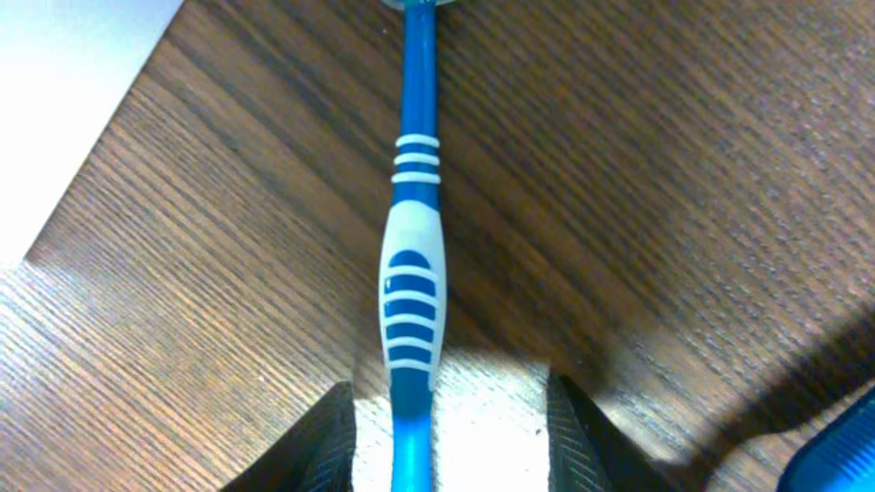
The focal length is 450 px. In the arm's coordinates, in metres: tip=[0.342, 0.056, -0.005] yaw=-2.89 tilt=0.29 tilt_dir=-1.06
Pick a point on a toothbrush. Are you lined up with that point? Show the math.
Toothbrush: at (409, 295)
Going straight down, the gripper lands at: (432, 407)
Error right in the image ~ -0.003 m
Error up in the image ~ 0.027 m
Image right, in the arm's axes = (cos(yaw), sin(yaw)) = (cos(-2.89), sin(-2.89)) = (-0.969, -0.249)
Image up, in the arm's axes = (-sin(yaw), cos(yaw)) = (0.249, -0.969)
Move = error right * image right + error up * image up = -0.003 * (-0.969, -0.249) + 0.027 * (0.249, -0.969) = (0.010, -0.025) m
Target = tip + move = (0.342, 0.056) + (0.010, -0.025) = (0.352, 0.031) m
Length of the move = sqrt(0.010**2 + (-0.025)**2) = 0.027 m
Lined up (within 0.02 m)? 0.027 >= 0.02, so no
